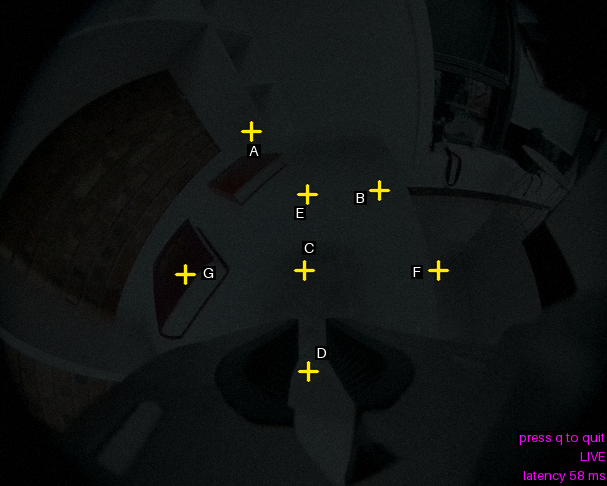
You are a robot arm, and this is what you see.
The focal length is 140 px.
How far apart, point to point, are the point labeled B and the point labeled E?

~12.7 cm

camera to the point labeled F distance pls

~77.4 cm

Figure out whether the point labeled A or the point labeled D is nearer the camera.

the point labeled D

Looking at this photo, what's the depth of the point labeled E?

~25.7 cm

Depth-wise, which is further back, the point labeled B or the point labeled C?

the point labeled B

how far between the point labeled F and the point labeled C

~108.8 cm

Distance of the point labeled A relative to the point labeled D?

~63.6 cm

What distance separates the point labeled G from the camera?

~17.9 cm

